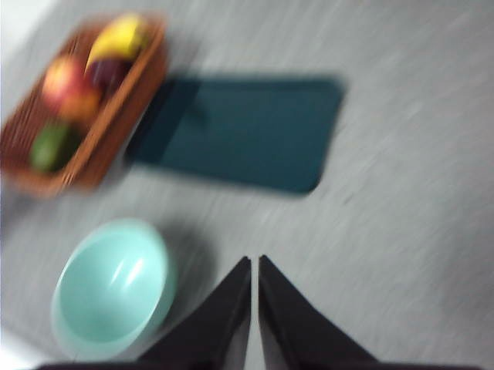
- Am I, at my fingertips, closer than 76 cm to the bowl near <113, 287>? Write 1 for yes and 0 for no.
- 1
